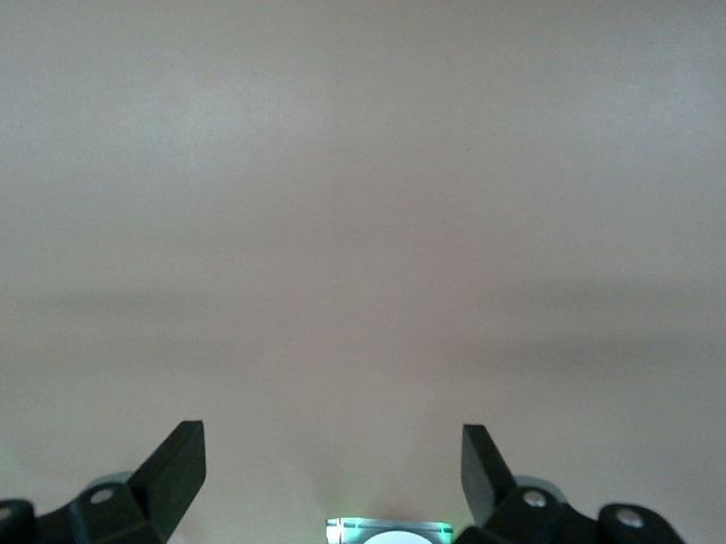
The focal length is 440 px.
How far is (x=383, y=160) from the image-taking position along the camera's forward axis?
1.838 feet

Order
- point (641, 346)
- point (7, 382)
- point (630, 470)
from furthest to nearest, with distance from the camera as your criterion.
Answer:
point (7, 382) > point (630, 470) > point (641, 346)

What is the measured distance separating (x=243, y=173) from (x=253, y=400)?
12.88 inches

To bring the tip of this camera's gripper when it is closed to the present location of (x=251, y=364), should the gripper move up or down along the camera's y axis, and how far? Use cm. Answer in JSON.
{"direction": "down", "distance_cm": 7.2}

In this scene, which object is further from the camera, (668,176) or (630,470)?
(630,470)

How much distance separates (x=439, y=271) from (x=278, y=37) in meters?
0.358

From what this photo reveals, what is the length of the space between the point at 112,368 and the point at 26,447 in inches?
8.50

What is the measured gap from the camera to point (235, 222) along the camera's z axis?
594 mm

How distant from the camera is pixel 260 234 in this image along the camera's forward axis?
594mm

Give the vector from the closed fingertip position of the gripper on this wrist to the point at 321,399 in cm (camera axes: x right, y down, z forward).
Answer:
(-5.4, 12.3, 47.4)

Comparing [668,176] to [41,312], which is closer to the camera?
[668,176]

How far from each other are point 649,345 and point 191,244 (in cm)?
63.5

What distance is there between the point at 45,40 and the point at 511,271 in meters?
0.674

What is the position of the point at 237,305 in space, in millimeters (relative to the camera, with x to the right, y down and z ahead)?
(-181, 45, 619)

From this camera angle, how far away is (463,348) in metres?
0.603

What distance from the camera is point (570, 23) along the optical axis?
20.05 inches

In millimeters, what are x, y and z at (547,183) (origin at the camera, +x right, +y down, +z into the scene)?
(228, -114, 549)

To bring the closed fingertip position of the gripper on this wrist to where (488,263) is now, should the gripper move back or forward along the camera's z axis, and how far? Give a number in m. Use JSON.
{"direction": "forward", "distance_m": 0.413}

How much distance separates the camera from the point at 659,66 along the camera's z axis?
1.677 ft

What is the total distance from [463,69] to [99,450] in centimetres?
77.2

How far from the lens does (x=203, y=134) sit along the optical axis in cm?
57.2

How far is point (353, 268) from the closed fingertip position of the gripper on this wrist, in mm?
435

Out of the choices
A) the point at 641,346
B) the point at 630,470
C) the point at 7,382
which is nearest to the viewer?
the point at 641,346

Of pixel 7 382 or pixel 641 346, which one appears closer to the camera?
pixel 641 346

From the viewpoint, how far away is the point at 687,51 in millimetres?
506

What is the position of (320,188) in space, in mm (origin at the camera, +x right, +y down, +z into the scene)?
(-59, -111, 575)

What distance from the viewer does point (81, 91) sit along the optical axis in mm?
573
